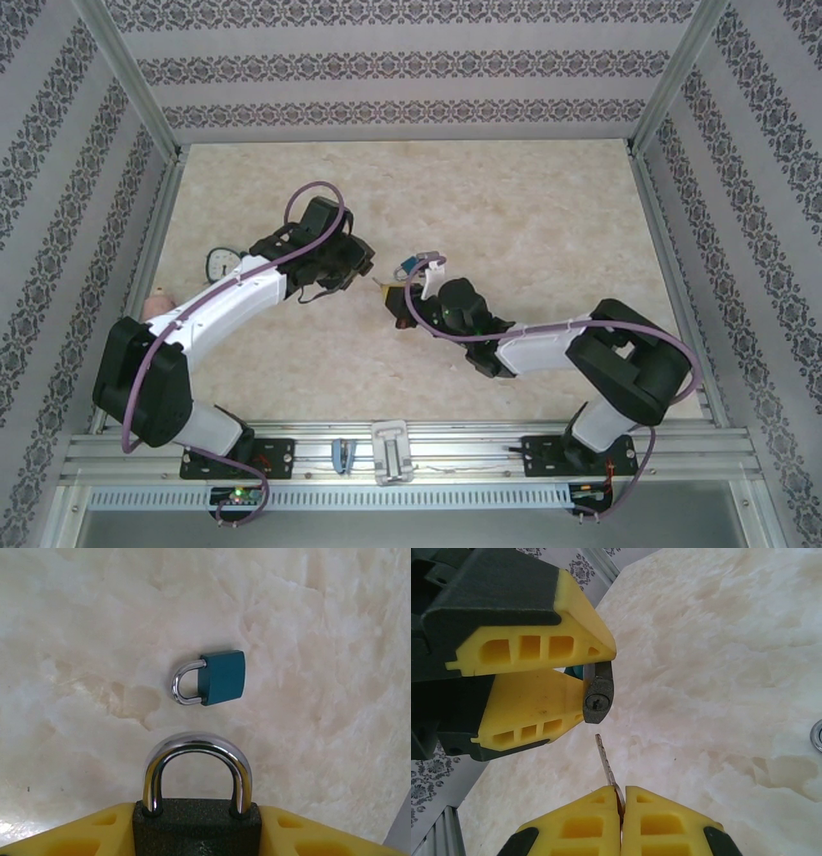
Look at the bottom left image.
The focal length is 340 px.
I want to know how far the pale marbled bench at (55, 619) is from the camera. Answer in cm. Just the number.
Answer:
17.9
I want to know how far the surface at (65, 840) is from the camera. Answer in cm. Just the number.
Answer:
7.1
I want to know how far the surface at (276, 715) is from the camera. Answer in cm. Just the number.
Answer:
32.1
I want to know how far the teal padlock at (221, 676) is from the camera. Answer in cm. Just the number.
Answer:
24.5
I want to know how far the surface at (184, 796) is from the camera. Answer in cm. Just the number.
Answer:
27.5
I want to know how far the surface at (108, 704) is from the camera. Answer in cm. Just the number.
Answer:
21.2
